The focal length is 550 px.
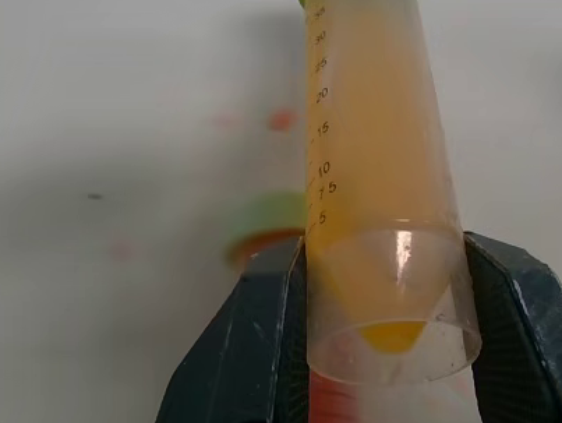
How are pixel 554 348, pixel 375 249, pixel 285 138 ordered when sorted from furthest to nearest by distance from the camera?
pixel 285 138
pixel 375 249
pixel 554 348

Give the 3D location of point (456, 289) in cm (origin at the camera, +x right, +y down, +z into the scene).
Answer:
(2.9, 1.3, 9.0)

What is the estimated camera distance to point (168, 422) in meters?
0.06

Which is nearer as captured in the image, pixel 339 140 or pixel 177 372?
pixel 177 372

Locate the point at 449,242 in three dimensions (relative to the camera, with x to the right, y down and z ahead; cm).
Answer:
(3.0, 0.5, 9.5)

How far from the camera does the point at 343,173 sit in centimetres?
10.5

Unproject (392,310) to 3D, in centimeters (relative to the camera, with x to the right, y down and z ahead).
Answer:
(1.8, 1.6, 8.6)

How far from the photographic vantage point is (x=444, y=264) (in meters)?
0.09

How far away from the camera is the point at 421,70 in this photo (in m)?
0.13

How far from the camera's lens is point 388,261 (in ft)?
0.30

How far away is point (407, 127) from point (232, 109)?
0.10m

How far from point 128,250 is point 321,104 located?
78 millimetres

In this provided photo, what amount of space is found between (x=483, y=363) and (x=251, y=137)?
0.12 meters

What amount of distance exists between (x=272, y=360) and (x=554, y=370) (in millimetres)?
34

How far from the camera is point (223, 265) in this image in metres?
0.16

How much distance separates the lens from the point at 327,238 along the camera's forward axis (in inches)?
3.91

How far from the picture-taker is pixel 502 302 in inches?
3.04

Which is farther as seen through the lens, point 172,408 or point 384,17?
point 384,17

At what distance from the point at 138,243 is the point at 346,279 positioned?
0.09 meters

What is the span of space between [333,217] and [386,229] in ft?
0.04

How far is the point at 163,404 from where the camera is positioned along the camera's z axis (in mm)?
67

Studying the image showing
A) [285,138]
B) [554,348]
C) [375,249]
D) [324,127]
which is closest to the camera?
[554,348]

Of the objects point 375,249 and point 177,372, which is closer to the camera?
point 177,372
